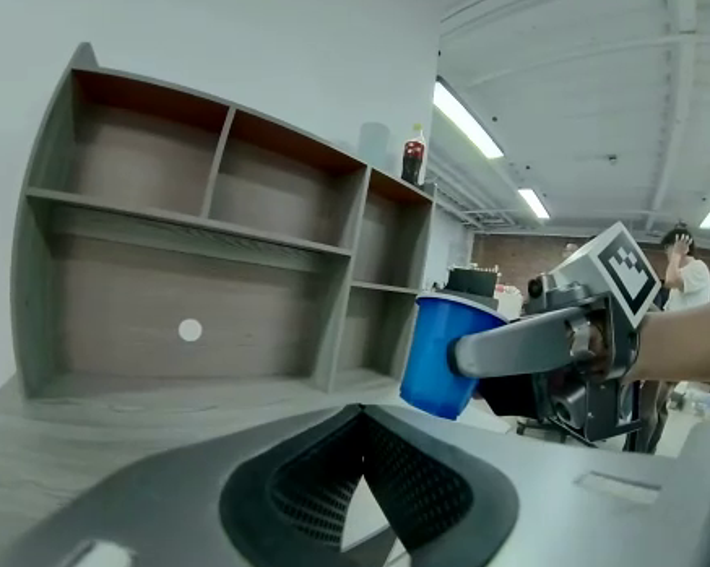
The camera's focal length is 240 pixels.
<question>For this photo, is the surface at (512, 207) or the surface at (335, 169) closer to the camera?</question>
<answer>Going with the surface at (335, 169).</answer>
<question>From the camera's point of view, which is nearer: the surface at (419, 83) or the surface at (202, 145)?</question>
<answer>The surface at (202, 145), I think.</answer>
<question>How far off is the surface at (465, 187) from whoever took this picture, in centimetres?</question>
<answer>The surface at (465, 187) sits about 377.8 cm away.</answer>
